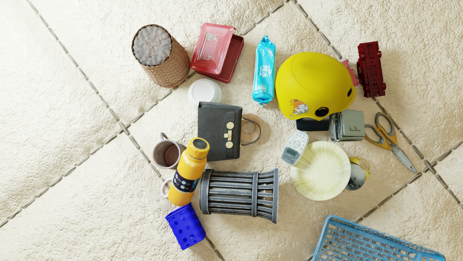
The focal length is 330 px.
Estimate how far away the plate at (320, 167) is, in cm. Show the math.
Edges: (290, 171), (351, 171)
True size across the view: about 18.9 cm
Size in the image = 351 - 290 = 61 px
Depth = focal length * true size / size in the image = 330 * 18.9 / 61 = 102.2 cm
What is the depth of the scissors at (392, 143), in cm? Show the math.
Edges: (382, 112), (413, 173)
True size across the view: about 21.5 cm
Size in the image = sqrt((413 - 382)^2 + (173 - 112)^2) = 68 px
Depth = focal length * true size / size in the image = 330 * 21.5 / 68 = 104.3 cm
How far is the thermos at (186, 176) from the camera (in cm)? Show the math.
Edges: (200, 137), (176, 205)
True size across the view: about 21.5 cm
Size in the image = sqrt((200 - 176)^2 + (205 - 137)^2) = 72 px
Depth = focal length * true size / size in the image = 330 * 21.5 / 72 = 98.5 cm
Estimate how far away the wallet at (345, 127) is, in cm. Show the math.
Edges: (329, 125), (364, 125)
True size across the view: about 10.8 cm
Size in the image = 364 - 329 = 35 px
Depth = focal length * true size / size in the image = 330 * 10.8 / 35 = 101.8 cm
